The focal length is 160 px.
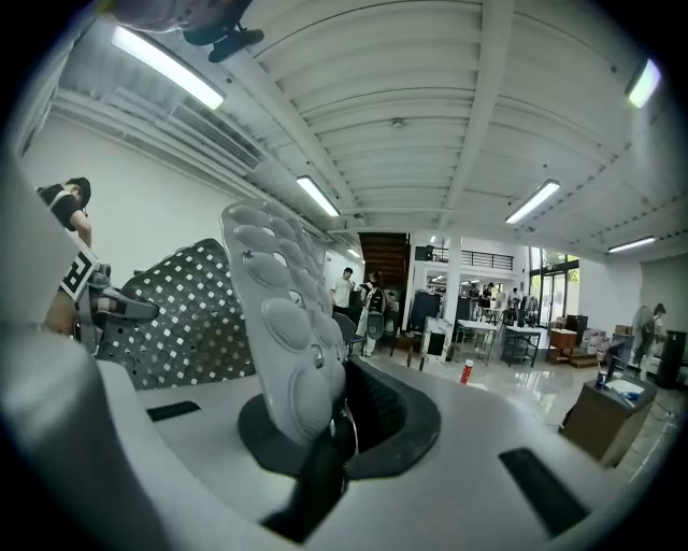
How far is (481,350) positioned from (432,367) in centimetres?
136.3

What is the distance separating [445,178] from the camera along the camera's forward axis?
1.770 m

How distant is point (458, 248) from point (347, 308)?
259.5 cm

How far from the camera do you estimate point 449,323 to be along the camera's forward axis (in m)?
2.541

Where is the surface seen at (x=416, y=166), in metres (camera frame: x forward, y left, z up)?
(1.702, -0.878, 1.366)

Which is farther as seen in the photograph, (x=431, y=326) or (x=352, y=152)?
(x=431, y=326)

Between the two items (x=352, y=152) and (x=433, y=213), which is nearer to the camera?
(x=352, y=152)

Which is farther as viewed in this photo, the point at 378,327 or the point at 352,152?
the point at 378,327

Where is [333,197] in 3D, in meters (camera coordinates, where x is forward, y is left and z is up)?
(2.665, 0.211, 1.372)

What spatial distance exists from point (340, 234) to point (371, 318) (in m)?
2.459

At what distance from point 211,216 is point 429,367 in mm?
4057

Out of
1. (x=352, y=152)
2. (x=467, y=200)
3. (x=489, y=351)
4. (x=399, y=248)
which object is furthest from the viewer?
(x=399, y=248)

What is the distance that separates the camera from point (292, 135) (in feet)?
4.068

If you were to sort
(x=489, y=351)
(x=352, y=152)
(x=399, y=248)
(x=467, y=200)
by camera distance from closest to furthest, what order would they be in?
(x=352, y=152) → (x=467, y=200) → (x=489, y=351) → (x=399, y=248)

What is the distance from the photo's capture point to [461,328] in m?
2.777

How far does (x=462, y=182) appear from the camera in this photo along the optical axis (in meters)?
1.558

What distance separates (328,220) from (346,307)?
1995 mm

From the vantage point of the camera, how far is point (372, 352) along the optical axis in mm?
2782

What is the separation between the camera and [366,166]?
1.863m

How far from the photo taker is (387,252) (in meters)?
4.153

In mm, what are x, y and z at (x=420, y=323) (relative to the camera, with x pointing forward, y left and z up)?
(3187, -1585, -1001)

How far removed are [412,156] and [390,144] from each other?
0.995 feet

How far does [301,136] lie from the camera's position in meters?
1.256
